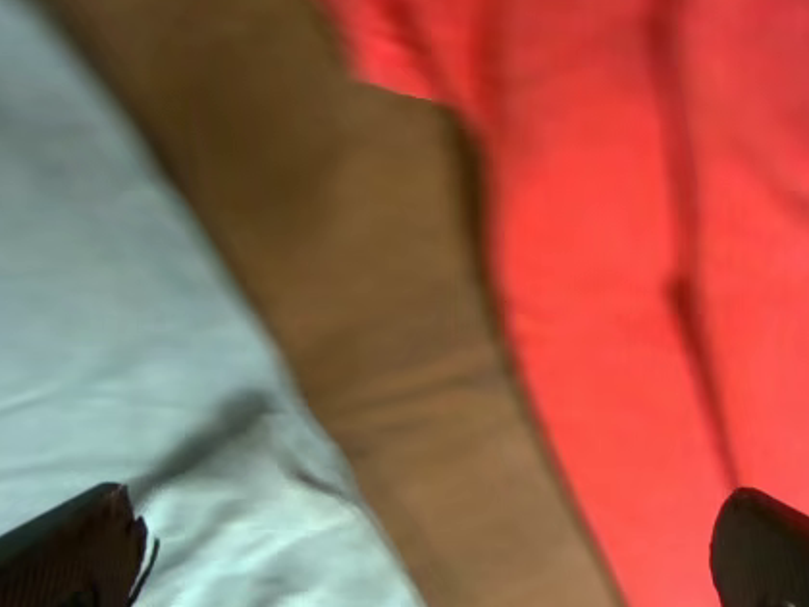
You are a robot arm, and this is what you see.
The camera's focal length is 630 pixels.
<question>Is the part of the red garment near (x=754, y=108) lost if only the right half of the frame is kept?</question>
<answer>no</answer>
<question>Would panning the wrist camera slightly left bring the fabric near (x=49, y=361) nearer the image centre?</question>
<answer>yes</answer>
